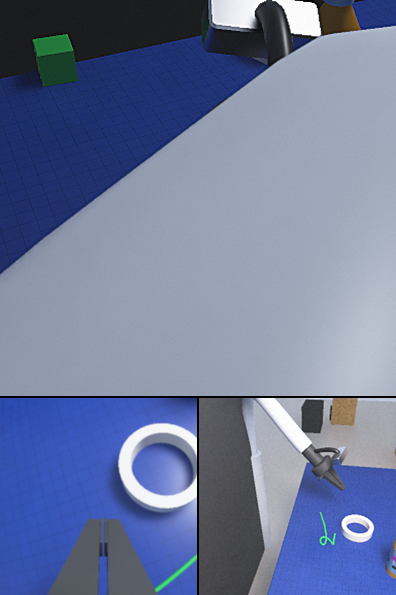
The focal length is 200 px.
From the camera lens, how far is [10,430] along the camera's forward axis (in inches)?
11.51

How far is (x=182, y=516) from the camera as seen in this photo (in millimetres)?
210

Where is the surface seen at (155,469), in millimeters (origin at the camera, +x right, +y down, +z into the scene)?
(67, -32, 230)

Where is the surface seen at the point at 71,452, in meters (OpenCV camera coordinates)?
(-0.036, -0.058, 0.259)

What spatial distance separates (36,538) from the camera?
236 millimetres

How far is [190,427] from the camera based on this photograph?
0.236 meters

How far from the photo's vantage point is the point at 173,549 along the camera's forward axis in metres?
0.203

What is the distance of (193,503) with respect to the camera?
0.692ft

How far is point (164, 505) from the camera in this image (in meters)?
0.194

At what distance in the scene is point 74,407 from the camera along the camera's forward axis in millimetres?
280

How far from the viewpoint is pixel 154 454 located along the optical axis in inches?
9.27

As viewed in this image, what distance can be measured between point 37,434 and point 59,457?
0.058 m

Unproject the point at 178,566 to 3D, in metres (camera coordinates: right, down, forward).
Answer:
(0.084, 0.077, 0.197)
